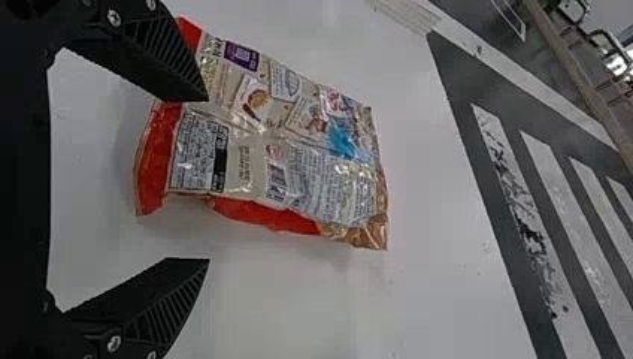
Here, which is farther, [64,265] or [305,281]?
[305,281]

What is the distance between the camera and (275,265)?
257 mm

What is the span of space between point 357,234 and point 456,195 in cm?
22.9

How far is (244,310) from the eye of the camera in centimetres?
22.8

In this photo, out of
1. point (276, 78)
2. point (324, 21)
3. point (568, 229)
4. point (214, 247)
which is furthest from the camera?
point (568, 229)

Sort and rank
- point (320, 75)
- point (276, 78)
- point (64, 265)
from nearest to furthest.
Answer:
point (64, 265) < point (276, 78) < point (320, 75)

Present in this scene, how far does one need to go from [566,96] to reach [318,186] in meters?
5.977

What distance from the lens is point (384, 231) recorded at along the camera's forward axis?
29.0 cm

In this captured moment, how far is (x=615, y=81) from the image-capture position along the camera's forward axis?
5.786 meters

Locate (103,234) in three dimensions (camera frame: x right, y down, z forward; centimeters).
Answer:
(-13.8, 3.6, 20.4)

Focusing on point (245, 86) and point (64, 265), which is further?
point (245, 86)

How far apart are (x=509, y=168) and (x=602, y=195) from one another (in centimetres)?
188.1

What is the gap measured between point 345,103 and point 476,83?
3069mm

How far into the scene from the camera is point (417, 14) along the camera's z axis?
62.9 centimetres

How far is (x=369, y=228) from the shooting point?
11.15 inches

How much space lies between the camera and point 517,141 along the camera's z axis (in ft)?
9.249

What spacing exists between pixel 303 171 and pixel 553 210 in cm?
295.1

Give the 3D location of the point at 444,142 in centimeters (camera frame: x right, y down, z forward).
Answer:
(18.8, -5.4, 49.8)

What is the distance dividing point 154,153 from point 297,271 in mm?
140

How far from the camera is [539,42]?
18.576 ft

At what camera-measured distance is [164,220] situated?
22.7 cm

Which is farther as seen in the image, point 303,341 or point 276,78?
point 276,78

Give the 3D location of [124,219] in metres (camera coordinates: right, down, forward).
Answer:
(-0.131, 0.027, 0.215)
